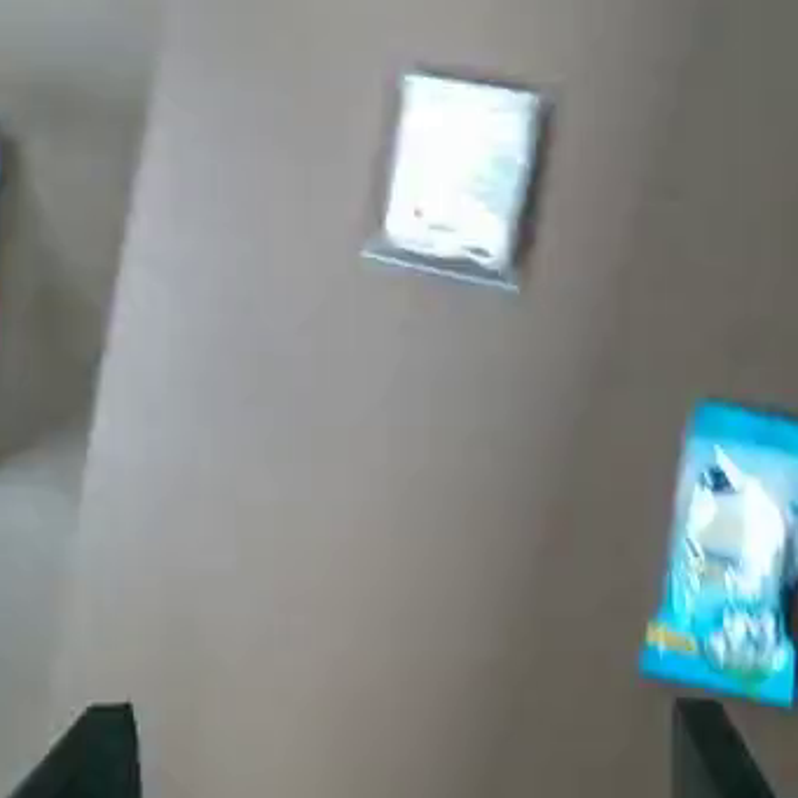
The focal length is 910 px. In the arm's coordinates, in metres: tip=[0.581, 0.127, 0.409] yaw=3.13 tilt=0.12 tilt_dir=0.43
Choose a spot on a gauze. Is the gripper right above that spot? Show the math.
Gauze: pixel (462, 176)
Spot straight below the gripper: (521, 373)
Gap right in the image ≈ -0.032 m
Gap up in the image ≈ 0.116 m
Image right, in the arm's axes = (cos(yaw), sin(yaw)) = (cos(3.13), sin(3.13)) = (-1.000, 0.012)
Image up, in the arm's axes = (-sin(yaw), cos(yaw)) = (-0.012, -1.000)
Move = gap right × image right + gap up × image up = -0.032 × (-1.000, 0.012) + 0.116 × (-0.012, -1.000) = (0.031, -0.116) m
Target = tip + move = (0.581, 0.127) + (0.031, -0.116) = (0.612, 0.011) m
Length of the move = √(0.031² + (-0.116)²) = 0.120 m
Lined up (within 0.02 m)? 0.120 ≥ 0.02, so no
